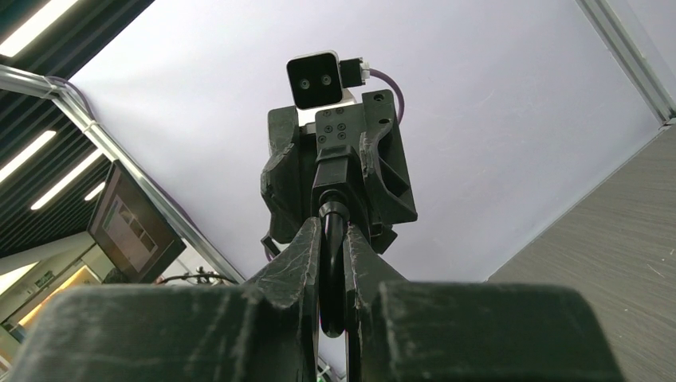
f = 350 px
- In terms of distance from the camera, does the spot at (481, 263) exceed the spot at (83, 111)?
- Yes.
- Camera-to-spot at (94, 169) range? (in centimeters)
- About 319.5cm.
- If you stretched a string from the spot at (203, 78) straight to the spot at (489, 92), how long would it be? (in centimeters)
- About 63.5cm.
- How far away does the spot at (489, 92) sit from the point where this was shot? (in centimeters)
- About 78.8cm.
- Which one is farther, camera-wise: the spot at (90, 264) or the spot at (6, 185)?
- The spot at (90, 264).
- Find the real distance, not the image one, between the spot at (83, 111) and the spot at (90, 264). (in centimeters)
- About 377.7cm.
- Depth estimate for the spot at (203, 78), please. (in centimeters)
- About 72.7cm.
